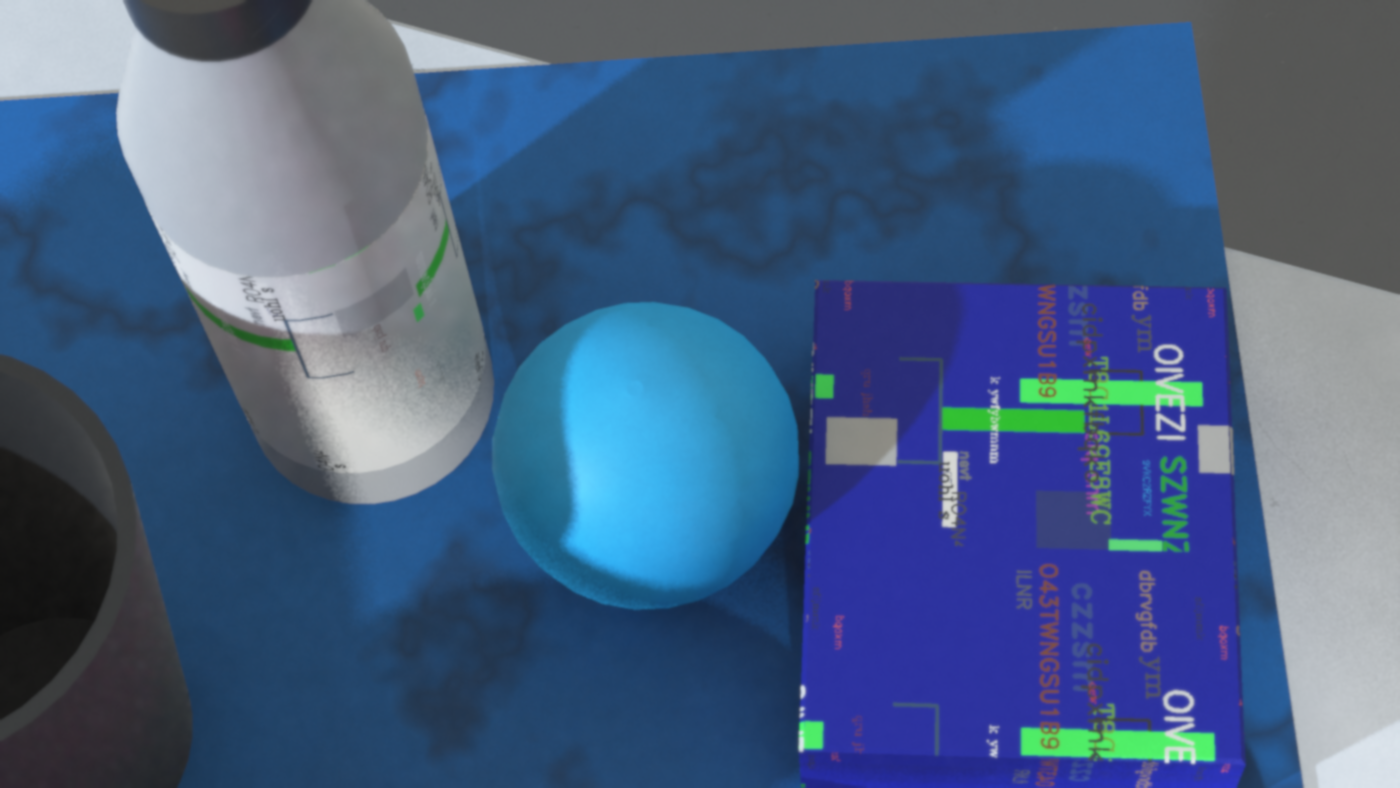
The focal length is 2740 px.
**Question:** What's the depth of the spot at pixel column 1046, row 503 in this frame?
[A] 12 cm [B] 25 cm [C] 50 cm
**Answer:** [C] 50 cm

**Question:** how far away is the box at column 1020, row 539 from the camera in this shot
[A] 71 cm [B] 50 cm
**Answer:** [B] 50 cm

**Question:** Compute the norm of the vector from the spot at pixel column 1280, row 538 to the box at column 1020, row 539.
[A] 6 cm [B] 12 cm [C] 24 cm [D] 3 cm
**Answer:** [A] 6 cm

